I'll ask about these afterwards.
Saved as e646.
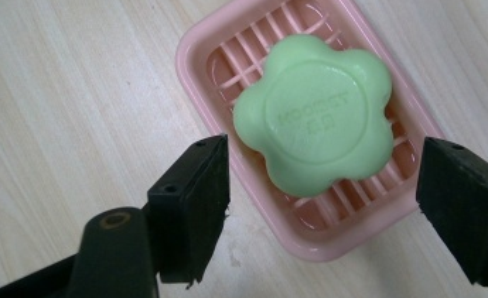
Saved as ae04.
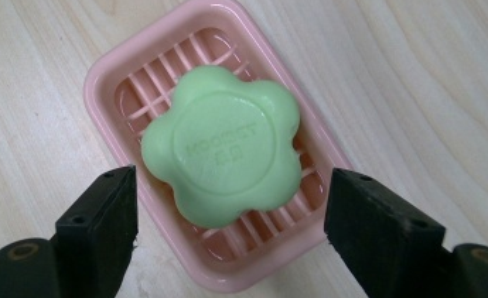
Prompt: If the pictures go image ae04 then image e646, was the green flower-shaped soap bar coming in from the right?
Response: no

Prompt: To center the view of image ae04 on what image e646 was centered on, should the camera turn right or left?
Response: left

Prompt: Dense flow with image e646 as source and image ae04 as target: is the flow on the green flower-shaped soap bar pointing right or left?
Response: left

